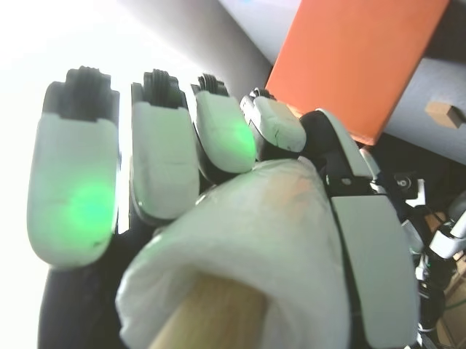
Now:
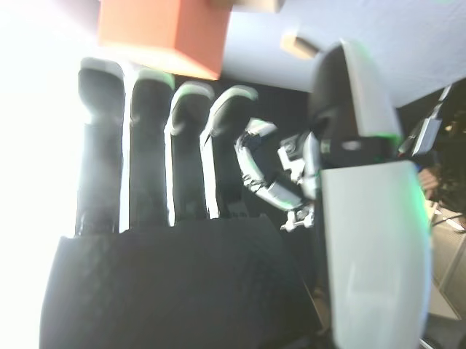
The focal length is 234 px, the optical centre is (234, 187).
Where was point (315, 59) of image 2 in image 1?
[461, 128]
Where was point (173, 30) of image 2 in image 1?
[389, 112]
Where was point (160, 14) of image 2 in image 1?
[378, 87]
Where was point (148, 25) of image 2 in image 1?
[353, 96]
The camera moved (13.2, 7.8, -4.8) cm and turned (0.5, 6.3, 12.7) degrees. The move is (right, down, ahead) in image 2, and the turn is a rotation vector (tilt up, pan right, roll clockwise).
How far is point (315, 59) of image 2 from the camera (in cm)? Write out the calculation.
Match in image 1: (461, 128)
Lens distortion: too large to triangulate
Depth by eye ~ 41.7 cm
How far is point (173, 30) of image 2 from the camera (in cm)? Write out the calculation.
Match in image 1: (389, 112)
Lens distortion: too large to triangulate
Depth by eye ~ 21.2 cm
